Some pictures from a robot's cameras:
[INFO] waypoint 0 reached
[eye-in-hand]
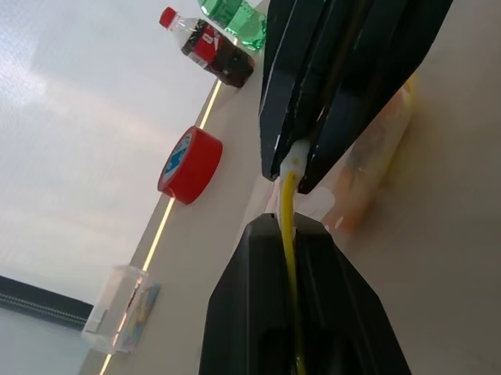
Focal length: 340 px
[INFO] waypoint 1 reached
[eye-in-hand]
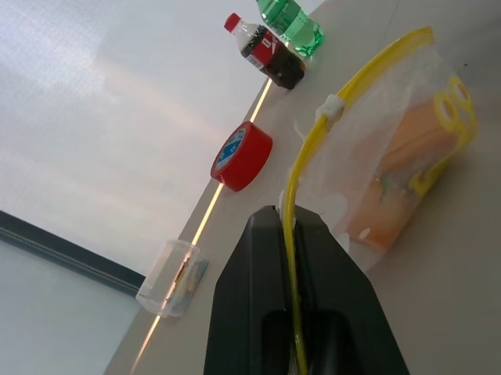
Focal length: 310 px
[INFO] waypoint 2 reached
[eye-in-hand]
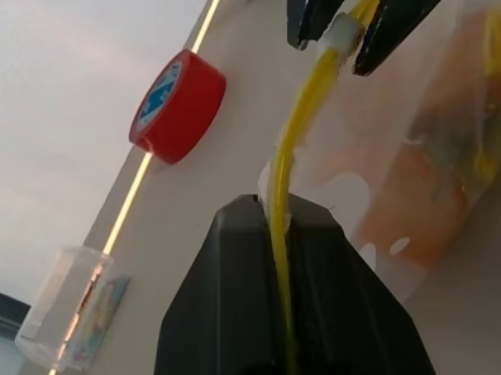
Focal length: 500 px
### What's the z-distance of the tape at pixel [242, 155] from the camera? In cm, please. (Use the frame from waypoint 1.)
45.5 centimetres.

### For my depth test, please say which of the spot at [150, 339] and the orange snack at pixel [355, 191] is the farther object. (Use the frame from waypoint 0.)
The spot at [150, 339].

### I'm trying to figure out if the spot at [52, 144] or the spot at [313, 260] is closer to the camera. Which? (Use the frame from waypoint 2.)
The spot at [313, 260].

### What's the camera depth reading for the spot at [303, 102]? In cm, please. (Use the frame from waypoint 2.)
9.1 centimetres.

